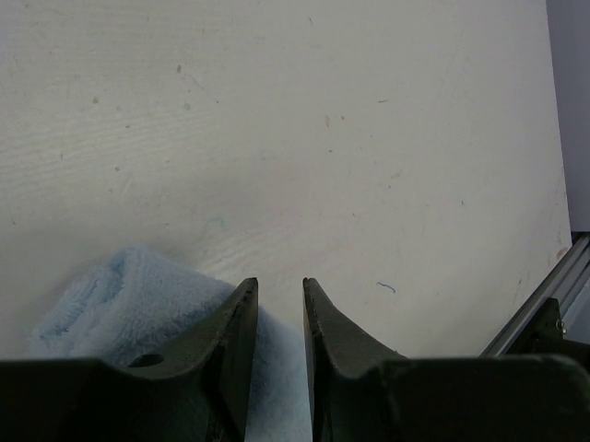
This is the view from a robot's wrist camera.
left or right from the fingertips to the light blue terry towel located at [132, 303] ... Left
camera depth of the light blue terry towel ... 13.5 centimetres
